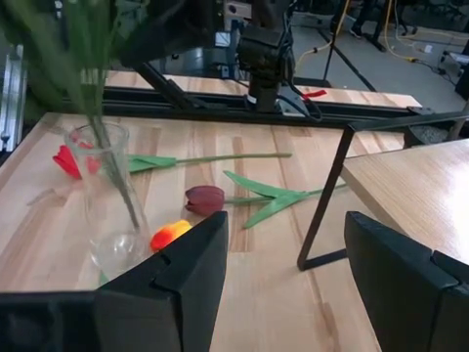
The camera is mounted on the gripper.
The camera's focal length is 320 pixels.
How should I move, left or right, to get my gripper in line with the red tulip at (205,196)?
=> That's left.
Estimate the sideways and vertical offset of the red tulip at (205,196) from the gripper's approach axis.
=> Shift 3.2 inches to the left and 3.9 inches down.
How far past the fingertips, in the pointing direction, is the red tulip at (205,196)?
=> Roughly 9.7 inches ahead of the tips.
